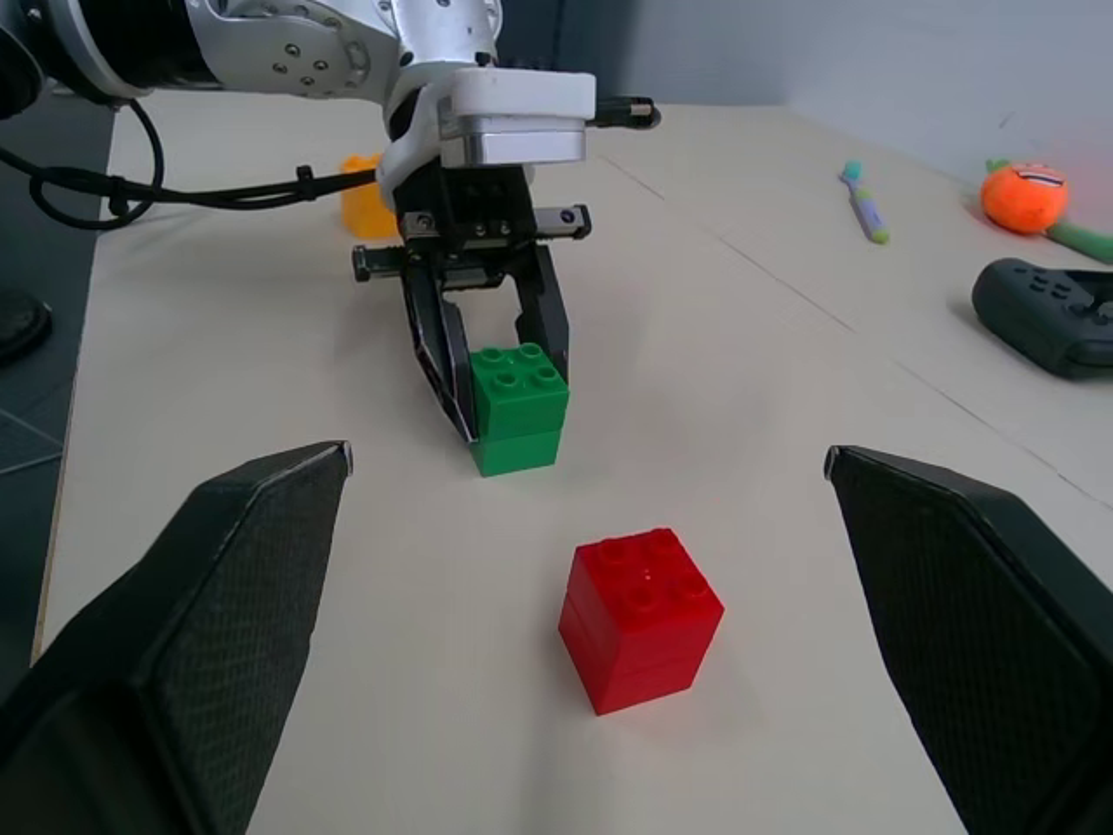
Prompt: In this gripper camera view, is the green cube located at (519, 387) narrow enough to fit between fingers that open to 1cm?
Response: No

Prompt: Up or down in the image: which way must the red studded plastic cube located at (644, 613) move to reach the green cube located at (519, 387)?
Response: up

